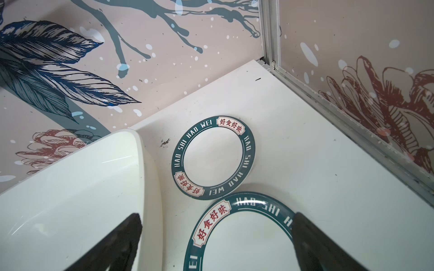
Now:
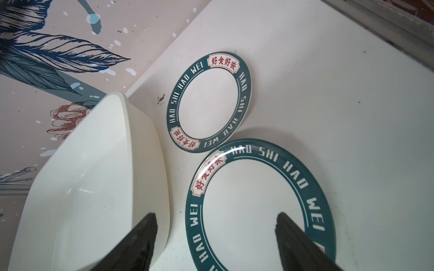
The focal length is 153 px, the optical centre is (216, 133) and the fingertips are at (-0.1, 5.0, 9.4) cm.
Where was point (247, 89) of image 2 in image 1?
[252, 150]
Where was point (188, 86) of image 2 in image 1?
[196, 136]
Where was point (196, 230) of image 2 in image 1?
out of view
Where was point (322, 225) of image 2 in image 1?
out of view
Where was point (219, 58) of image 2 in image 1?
[227, 120]
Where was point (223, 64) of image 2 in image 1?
[230, 126]
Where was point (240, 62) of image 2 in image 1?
[245, 127]
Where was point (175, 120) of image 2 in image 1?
[180, 165]
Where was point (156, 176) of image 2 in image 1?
[157, 219]
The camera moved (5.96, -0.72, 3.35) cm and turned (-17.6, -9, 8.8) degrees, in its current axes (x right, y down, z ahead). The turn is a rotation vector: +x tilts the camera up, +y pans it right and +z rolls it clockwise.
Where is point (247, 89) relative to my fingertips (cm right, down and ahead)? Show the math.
In image 1: (252, 150)
Lens distortion: small
Without the rotation = (252, 150) rotated by (17.6, 9, -8.8) degrees = (278, 94)
Disparity in x = 278 − 247 = 31 px
Pixels from centre = 278 − 216 = 62 px
Depth = (focal length × move right − pixels from centre × move ahead) ÷ disparity = (153 × 5.96 − 62 × 3.35) ÷ 31 = (911.88 − 207.7) ÷ 31 = 704.18 ÷ 31 = 22.7 cm
Right of the camera ≈ 4.7 cm
Down from the camera ≈ -6.1 cm
From the fingertips = (right, down, depth) − fingertips = (4.7, -6.1, 22.7) − (-0.1, 5.0, 9.4) = (4.8, -11.1, 13.3) cm
Between the fingers? no
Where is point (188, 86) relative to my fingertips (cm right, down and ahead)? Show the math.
In image 1: (196, 136)
Lens distortion: small
Without the rotation = (196, 136) rotated by (17.6, 9, -8.8) degrees = (217, 89)
Disparity in x = 217 − 188 = 29 px
Pixels from centre = 217 − 216 = 1 px
Depth = (focal length × move right − pixels from centre × move ahead) ÷ disparity = (153 × 5.96 − 1 × 3.35) ÷ 29 = (911.88 − 3.35) ÷ 29 = 908.53 ÷ 29 = 31.3 cm
Right of the camera ≈ -5.7 cm
Down from the camera ≈ -9.0 cm
From the fingertips = (right, down, depth) − fingertips = (-5.7, -9.0, 31.3) − (-0.1, 5.0, 9.4) = (-5.6, -14.0, 21.9) cm
Between the fingers? no
